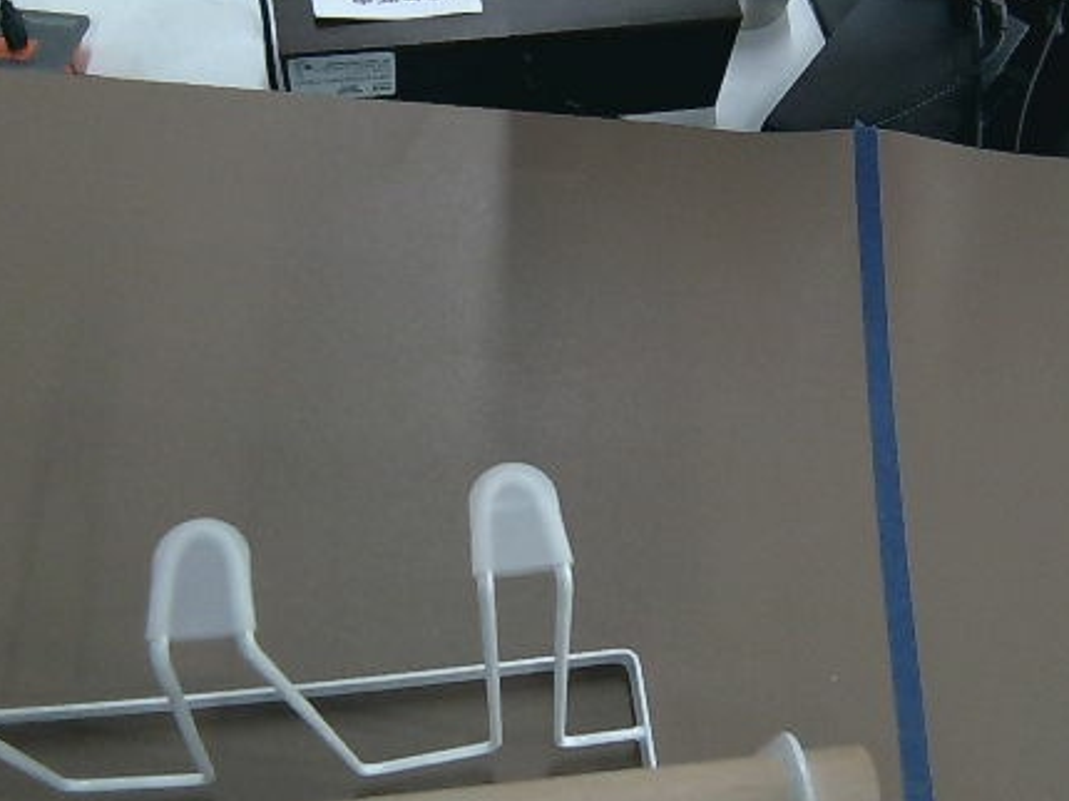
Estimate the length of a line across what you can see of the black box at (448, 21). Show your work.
Actual size ≈ 22.1 cm
Opposite edges: (279, 32), (736, 4)
Apparent size = √((736 − 279)² + (32 − 4)²) = 458 px
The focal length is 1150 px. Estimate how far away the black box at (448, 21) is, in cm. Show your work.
Depth = focal length × actual size ÷ apparent size = 1150 × 22.1 ÷ 458 = 55.5 cm
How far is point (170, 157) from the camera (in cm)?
45.6
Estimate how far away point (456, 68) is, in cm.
55.7
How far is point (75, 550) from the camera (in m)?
0.385
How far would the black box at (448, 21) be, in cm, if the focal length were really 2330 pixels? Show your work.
Depth = focal length × actual size ÷ apparent size = 2330 × 22.1 ÷ 458 = 112.4 cm
